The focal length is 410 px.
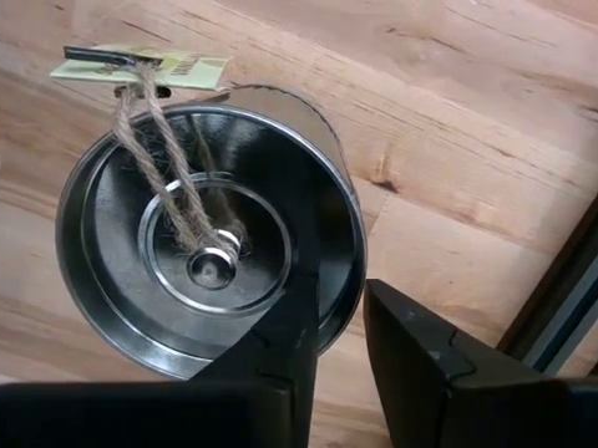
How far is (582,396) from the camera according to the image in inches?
1.36

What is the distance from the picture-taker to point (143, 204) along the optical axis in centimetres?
10.7

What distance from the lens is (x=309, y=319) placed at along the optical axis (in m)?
0.080

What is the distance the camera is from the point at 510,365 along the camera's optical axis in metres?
0.061

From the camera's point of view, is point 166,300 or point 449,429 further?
point 166,300

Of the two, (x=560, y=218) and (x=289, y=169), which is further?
(x=560, y=218)

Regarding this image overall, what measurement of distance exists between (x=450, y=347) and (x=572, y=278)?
5.88 inches

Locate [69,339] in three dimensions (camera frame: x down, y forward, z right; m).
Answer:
(0.062, 0.219, -0.124)

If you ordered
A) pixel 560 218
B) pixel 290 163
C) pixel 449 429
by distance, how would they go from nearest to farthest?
pixel 449 429
pixel 290 163
pixel 560 218

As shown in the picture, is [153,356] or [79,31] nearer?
[153,356]

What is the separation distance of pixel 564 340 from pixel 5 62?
0.277m

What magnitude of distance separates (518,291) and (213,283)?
0.530ft

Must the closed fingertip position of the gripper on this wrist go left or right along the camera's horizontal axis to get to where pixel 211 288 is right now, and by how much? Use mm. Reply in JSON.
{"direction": "left", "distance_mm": 36}

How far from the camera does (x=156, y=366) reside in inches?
4.67

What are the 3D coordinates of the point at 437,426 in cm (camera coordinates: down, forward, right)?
(3.1, 6.1, 2.1)

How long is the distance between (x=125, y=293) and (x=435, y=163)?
0.135 meters

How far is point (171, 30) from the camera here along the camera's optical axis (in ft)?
0.536

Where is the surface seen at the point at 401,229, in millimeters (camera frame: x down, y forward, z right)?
(3, 190, 49)

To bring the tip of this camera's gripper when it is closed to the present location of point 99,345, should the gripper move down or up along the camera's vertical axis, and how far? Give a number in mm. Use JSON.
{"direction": "down", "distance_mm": 47}

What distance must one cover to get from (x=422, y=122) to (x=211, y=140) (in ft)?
0.349

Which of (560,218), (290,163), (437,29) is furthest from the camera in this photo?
(560,218)

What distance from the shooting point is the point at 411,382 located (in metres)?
0.071

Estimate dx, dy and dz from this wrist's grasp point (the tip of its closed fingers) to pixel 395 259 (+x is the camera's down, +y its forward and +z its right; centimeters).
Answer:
(-0.1, 8.7, 3.4)

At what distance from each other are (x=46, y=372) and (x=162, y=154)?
0.637 ft

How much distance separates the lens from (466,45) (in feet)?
0.528

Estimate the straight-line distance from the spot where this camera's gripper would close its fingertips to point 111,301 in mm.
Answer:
67

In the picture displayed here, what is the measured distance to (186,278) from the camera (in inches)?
4.47
